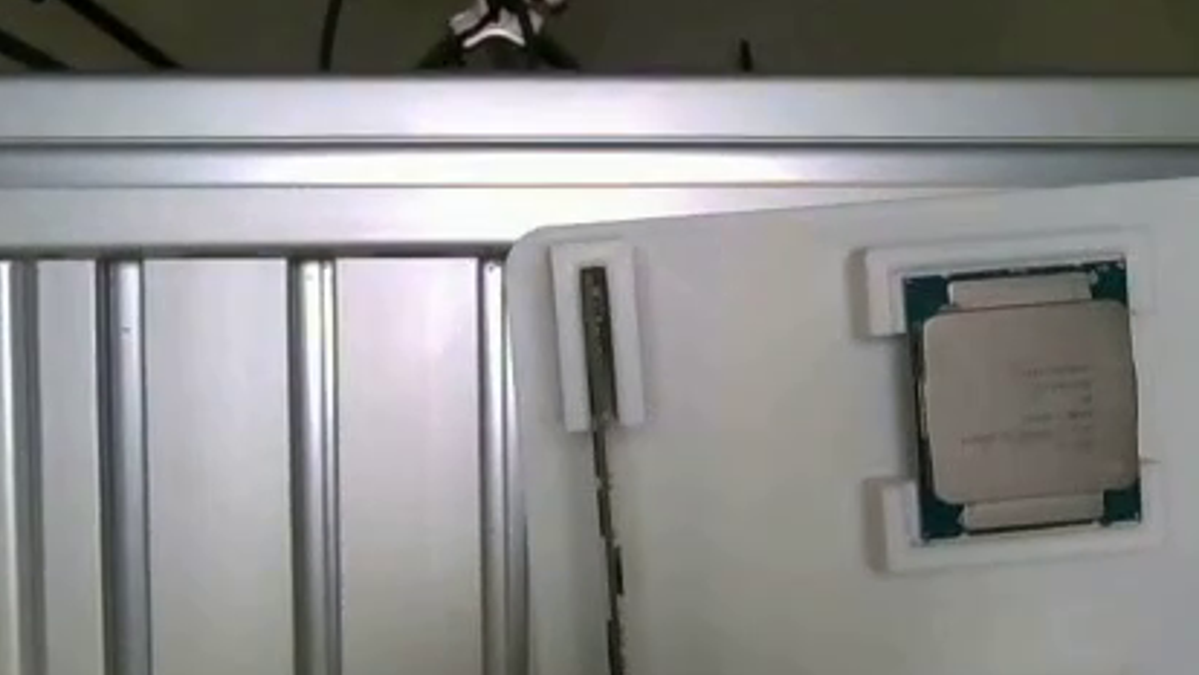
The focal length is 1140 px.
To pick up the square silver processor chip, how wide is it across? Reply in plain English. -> It's about 4.2 centimetres across.
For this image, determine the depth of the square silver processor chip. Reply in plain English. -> Maybe 22.2 centimetres.
